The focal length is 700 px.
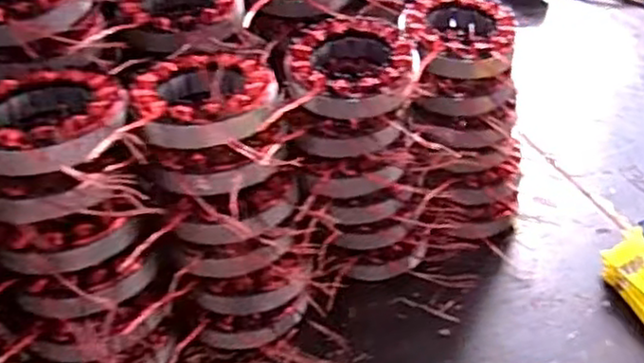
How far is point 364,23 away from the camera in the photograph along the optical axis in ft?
1.650

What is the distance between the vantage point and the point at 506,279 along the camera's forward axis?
561 millimetres

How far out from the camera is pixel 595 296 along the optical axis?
0.540 meters

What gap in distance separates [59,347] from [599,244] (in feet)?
1.337

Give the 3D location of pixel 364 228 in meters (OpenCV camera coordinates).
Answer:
(0.034, 0.034, 0.531)

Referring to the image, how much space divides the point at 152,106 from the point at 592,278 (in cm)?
36.2

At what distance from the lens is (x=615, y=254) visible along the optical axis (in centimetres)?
53.6

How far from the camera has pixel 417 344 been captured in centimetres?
52.2

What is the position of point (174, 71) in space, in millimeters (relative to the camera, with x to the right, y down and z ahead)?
(-93, -73, 475)

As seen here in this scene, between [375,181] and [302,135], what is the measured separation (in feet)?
0.198

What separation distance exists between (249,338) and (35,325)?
0.129m

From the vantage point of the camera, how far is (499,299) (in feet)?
1.793

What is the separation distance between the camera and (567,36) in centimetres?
88.1

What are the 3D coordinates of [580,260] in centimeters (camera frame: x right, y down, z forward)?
(21.7, 6.7, 56.8)

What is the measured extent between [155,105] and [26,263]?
115 millimetres

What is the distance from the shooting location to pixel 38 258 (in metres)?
0.443

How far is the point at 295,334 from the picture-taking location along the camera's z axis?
0.530m
